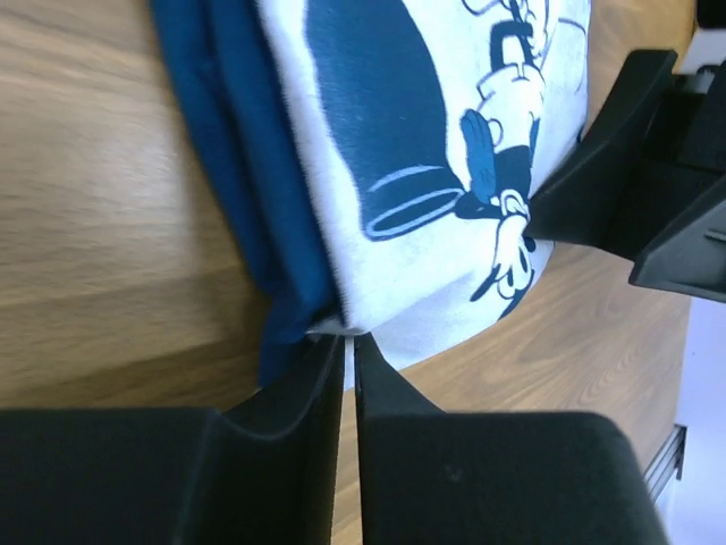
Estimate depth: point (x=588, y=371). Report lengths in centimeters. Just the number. 36.0
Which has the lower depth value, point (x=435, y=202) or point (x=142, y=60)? point (x=142, y=60)
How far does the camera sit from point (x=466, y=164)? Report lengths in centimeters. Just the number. 14.6
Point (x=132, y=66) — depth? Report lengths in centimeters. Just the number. 10.5
